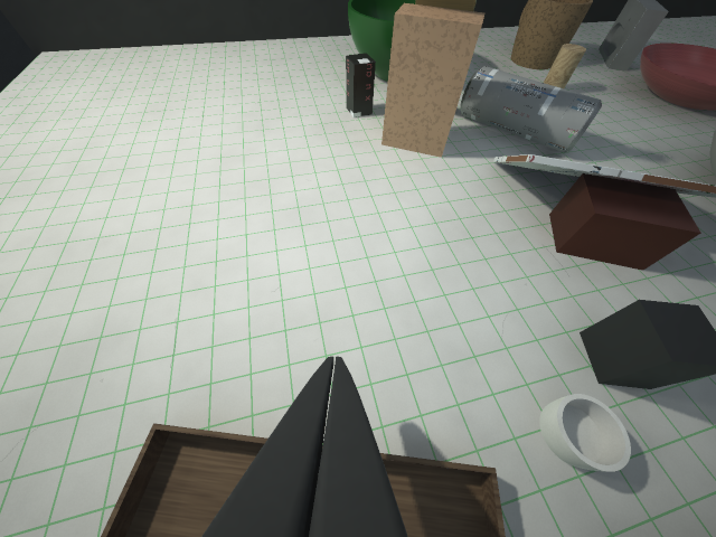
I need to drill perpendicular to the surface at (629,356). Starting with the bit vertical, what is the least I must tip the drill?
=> around 90°
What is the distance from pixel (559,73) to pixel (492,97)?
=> around 0.162 metres
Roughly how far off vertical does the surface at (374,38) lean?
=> around 11°
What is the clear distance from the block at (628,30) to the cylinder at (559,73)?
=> around 0.147 metres
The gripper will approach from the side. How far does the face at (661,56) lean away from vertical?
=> around 37°
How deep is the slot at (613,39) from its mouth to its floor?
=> around 0.008 metres
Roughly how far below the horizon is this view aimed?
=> around 55°
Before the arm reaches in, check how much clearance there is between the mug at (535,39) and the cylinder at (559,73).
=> around 0.056 metres
